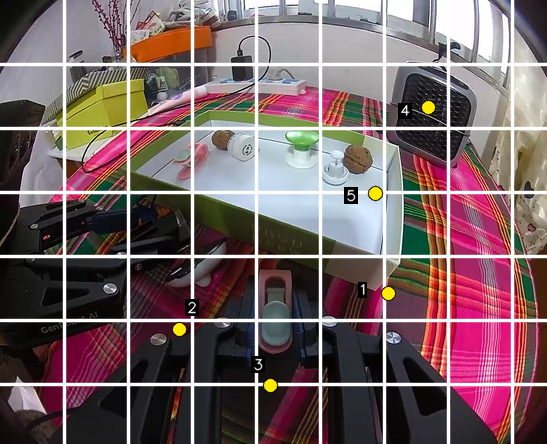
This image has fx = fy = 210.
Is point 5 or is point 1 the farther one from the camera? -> point 5
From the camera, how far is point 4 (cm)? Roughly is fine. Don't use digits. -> seventeen centimetres
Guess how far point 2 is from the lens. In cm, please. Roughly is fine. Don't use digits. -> eleven centimetres
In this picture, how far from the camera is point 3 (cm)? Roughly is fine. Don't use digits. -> nine centimetres
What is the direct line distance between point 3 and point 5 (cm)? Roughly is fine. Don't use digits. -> eighteen centimetres
